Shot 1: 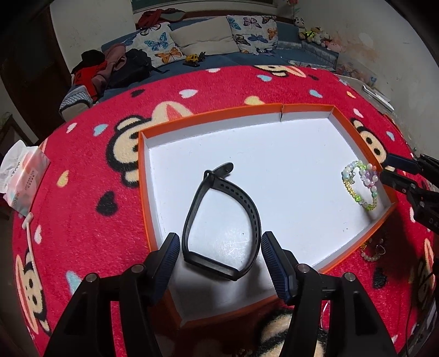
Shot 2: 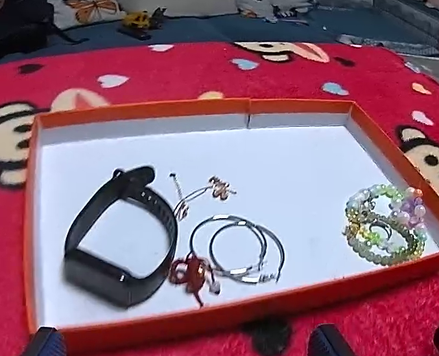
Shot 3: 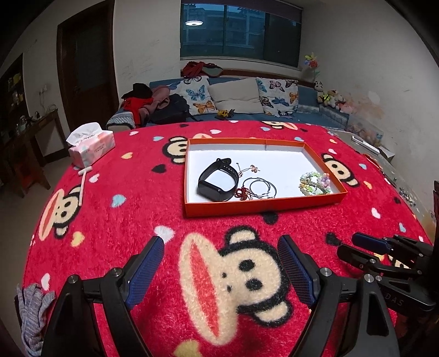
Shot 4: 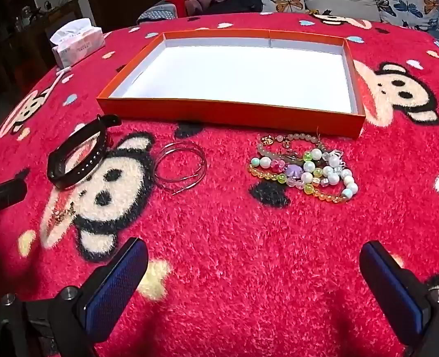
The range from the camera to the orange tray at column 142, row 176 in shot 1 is 14.3 centimetres.
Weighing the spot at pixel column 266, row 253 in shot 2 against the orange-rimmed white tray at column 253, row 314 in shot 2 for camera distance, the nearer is the orange-rimmed white tray at column 253, row 314 in shot 2.
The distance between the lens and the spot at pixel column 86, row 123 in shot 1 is 23.6 centimetres.
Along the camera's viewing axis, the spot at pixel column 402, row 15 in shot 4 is 114.3 centimetres out.
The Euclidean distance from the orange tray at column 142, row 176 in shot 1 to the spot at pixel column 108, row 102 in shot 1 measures 26.8 centimetres.
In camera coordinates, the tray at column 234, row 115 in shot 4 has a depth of 24.0 centimetres.
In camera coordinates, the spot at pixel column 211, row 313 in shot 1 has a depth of 11.6 centimetres.
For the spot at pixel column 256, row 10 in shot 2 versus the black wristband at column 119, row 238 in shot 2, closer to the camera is the black wristband at column 119, row 238 in shot 2.
